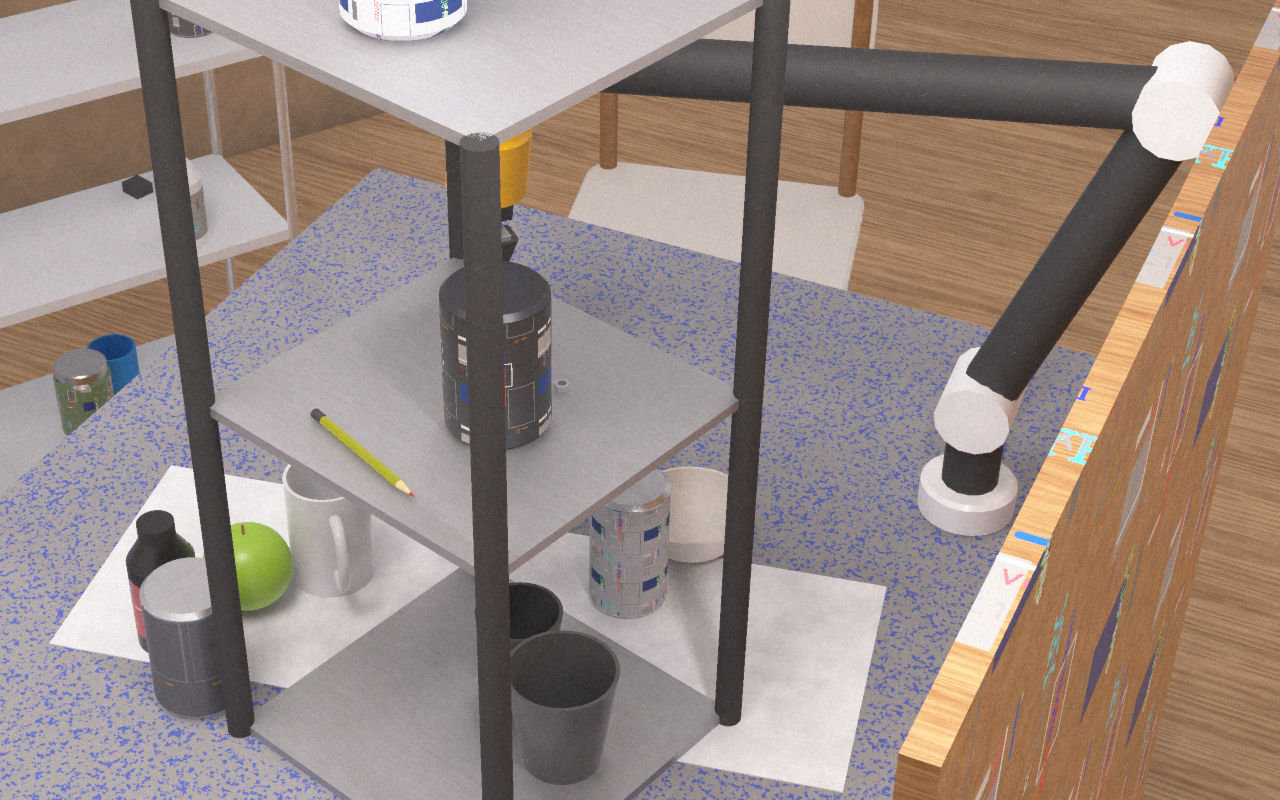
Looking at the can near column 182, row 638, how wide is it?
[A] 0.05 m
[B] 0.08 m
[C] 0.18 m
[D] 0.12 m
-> A
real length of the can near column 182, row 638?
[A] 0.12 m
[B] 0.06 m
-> A
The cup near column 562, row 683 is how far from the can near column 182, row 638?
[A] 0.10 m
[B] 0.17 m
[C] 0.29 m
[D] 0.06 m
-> C
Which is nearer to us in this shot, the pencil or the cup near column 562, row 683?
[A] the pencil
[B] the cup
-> A
